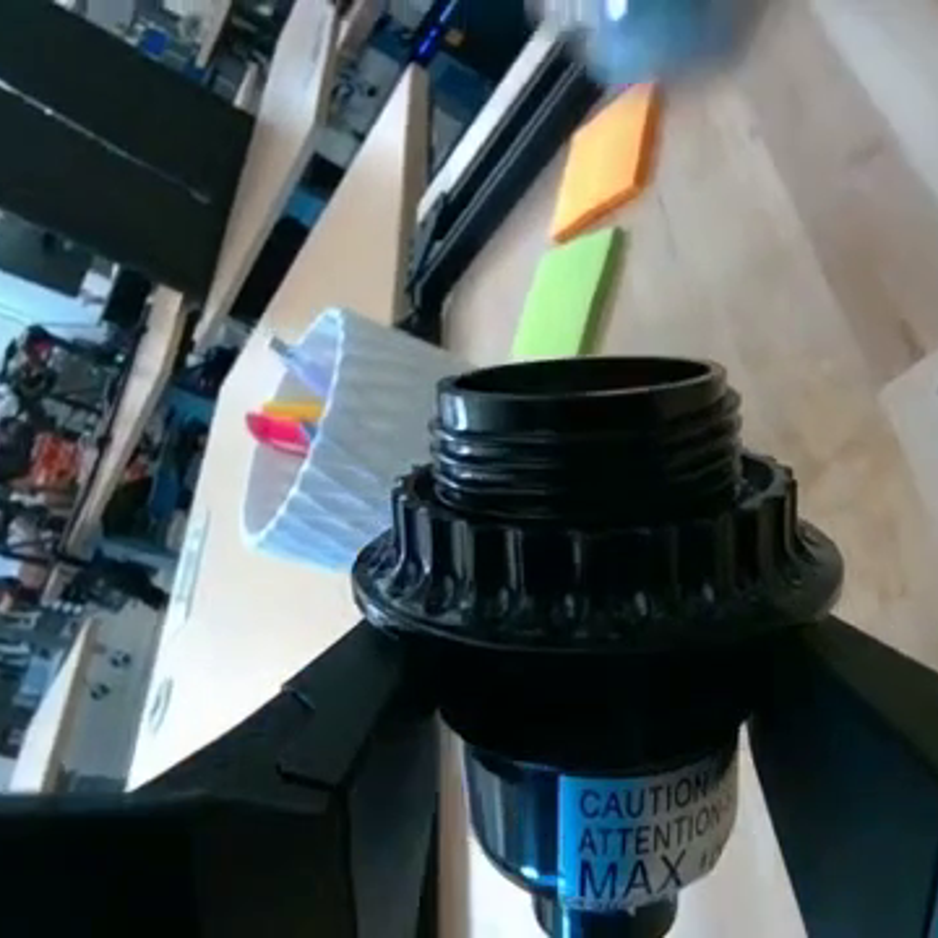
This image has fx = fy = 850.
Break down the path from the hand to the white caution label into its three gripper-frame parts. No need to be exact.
Right by 0 cm, down by 1 cm, back by 3 cm.
